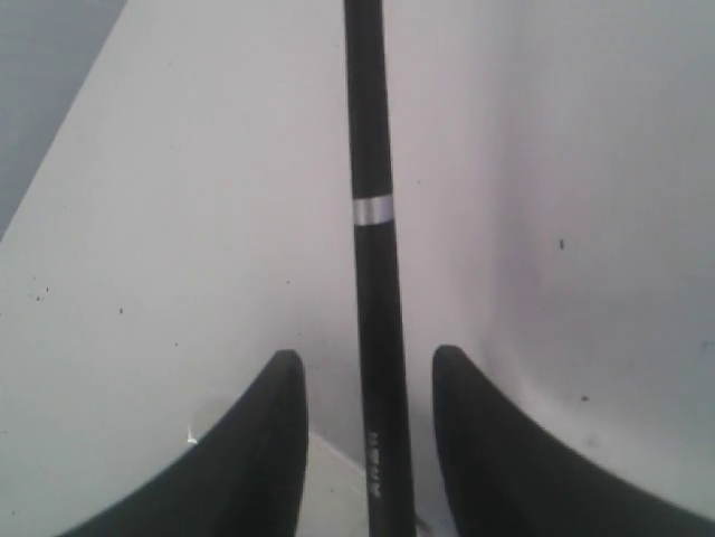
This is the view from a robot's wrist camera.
### If you measured from the camera, would the spot at [144, 208] or the spot at [421, 121] be closer?
spot at [421, 121]

### Depth estimate for the spot at [257, 115], please. Report lengths in m. No need to be exact. Digits only.
0.21

### Going by depth from the camera, is the spot at [459, 332] the nearer one relative to the spot at [573, 335]? Reply YES or NO.
NO

